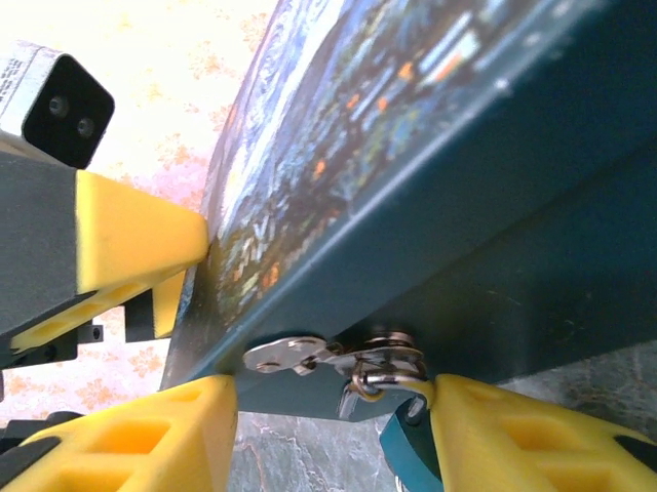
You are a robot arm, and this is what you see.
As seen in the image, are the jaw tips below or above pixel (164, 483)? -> Above
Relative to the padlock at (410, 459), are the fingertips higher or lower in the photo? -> Higher
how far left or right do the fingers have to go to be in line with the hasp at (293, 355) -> Left 0.8 cm
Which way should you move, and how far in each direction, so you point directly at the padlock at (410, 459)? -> Right 2.0 cm, then down 2.4 cm
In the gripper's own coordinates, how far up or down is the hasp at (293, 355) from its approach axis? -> Up 1.8 cm
